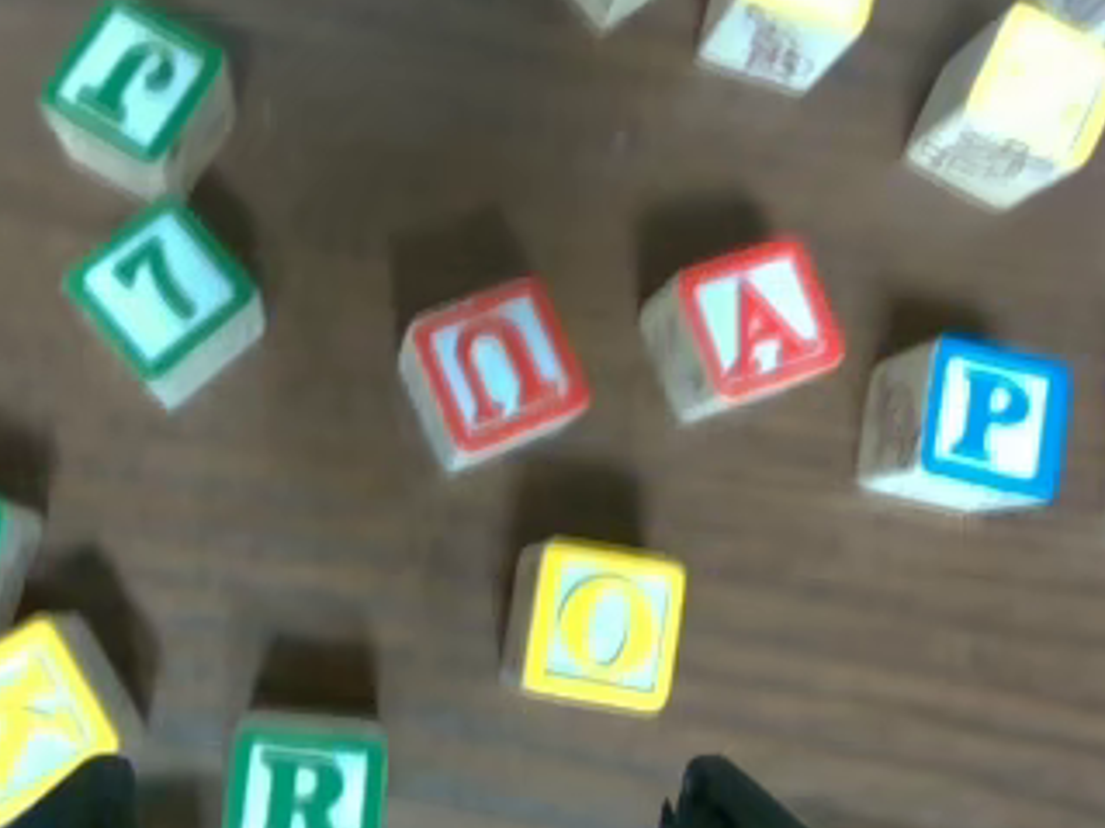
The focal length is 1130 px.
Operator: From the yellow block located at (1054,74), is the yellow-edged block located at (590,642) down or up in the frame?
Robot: Down.
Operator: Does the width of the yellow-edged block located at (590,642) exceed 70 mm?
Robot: No.
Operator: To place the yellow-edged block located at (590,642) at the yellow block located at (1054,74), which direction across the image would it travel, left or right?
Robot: Right.
